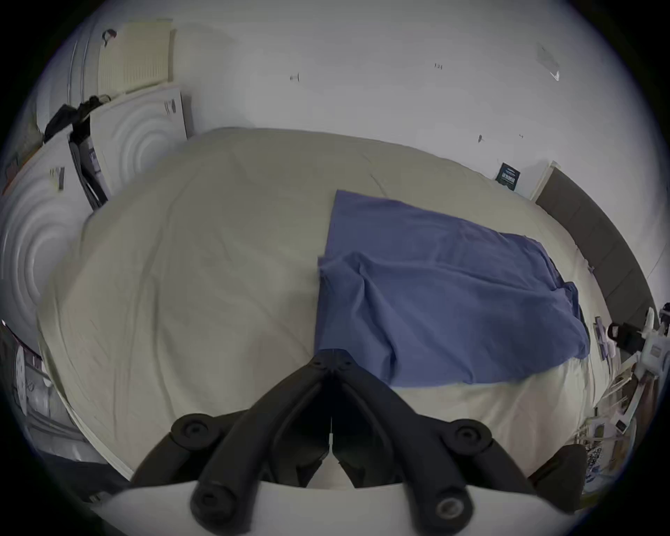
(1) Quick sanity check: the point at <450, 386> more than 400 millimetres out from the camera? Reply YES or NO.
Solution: NO.
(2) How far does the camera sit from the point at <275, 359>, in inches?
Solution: 6.5 inches.
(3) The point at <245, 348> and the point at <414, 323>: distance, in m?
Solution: 0.175 metres.
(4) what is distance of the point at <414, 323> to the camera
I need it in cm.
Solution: 20.0 centimetres.
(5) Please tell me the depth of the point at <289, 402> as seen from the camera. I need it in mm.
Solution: 63 millimetres.
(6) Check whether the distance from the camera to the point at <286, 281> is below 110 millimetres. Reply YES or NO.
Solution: NO.
